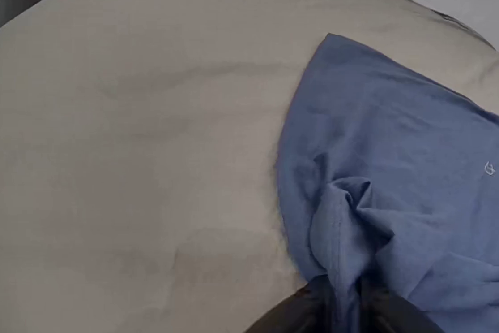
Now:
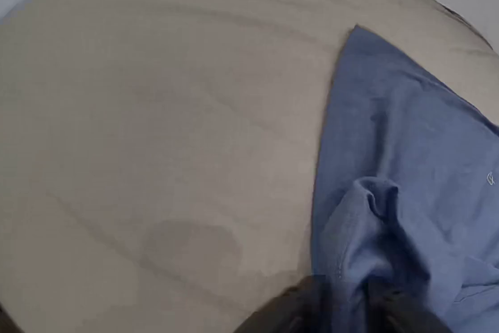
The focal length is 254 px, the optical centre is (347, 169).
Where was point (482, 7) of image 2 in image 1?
[476, 4]
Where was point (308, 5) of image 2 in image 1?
[202, 109]
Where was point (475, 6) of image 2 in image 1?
[469, 4]
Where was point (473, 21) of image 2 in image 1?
[469, 22]
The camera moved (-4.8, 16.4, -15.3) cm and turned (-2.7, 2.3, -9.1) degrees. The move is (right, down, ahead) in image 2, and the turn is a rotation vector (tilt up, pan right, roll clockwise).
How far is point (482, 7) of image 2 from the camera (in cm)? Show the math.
Same point in image 1: (476, 4)
Lens distortion: too large to triangulate
Depth ≈ 103.2 cm
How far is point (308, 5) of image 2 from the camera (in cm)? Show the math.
Same point in image 1: (202, 109)
Lens distortion: too large to triangulate
Depth ≈ 31.1 cm
